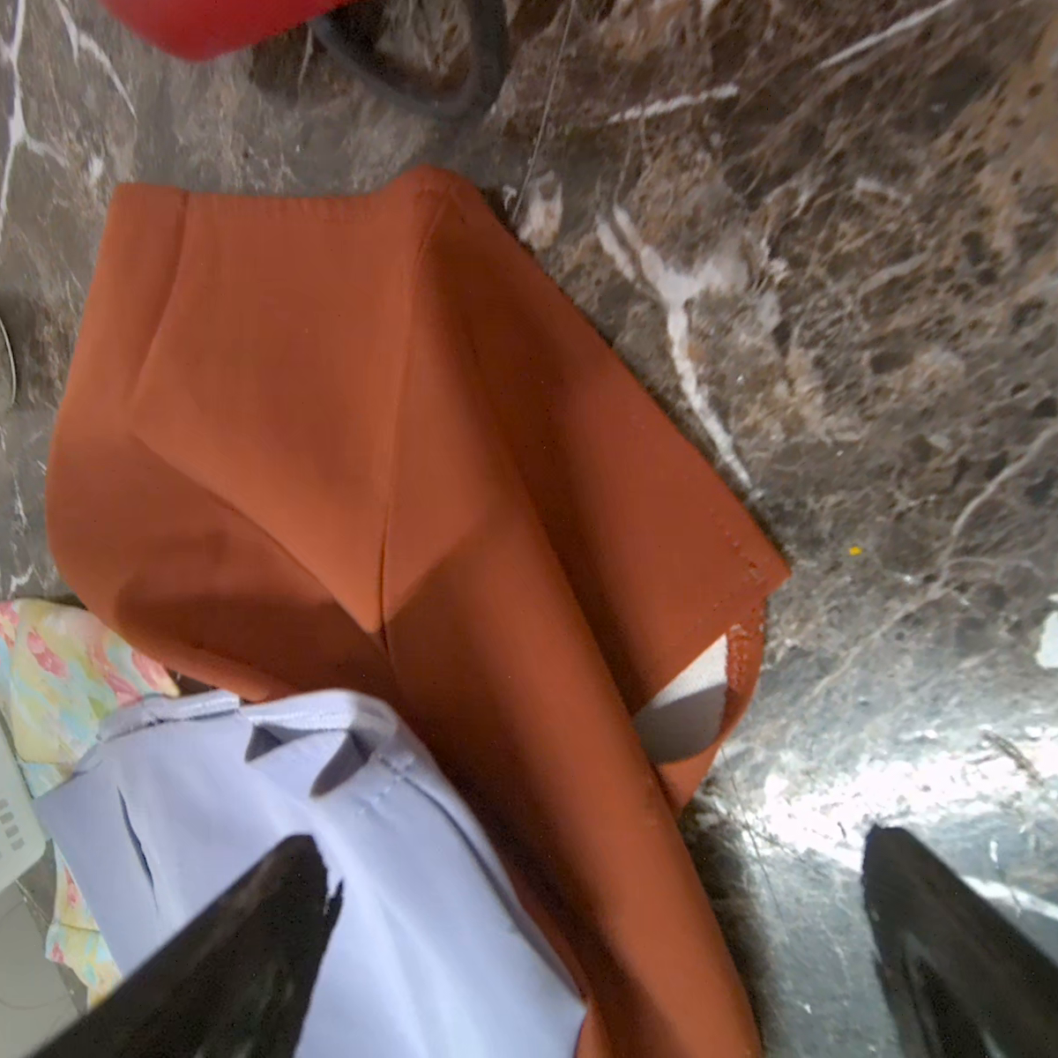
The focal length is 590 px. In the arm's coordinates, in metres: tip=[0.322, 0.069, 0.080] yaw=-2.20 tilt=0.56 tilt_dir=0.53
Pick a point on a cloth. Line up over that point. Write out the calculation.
Cloth: at (378, 490)
Going straight down, the gripper lands at: (728, 677)
Offset right in the picture: about -0.085 m
Offset up in the picture: about 0.042 m
Picture right, in the arm's axes = (cos(yaw), sin(yaw)) = (cos(-2.20), sin(-2.20)) = (-0.589, -0.808)
Picture up, in the arm's axes = (-sin(yaw), cos(yaw)) = (0.808, -0.589)
Move = offset right * picture right + offset up * picture up = -0.085 * (-0.589, -0.808) + 0.042 * (0.808, -0.589) = (0.084, 0.044) m
New position = tip + move = (0.322, 0.069) + (0.084, 0.044) = (0.406, 0.113) m
Distance to move = sqrt(0.084^2 + 0.044^2) = 0.095 m
Lined up already (within 0.02 m)? 0.095 >= 0.02, so no
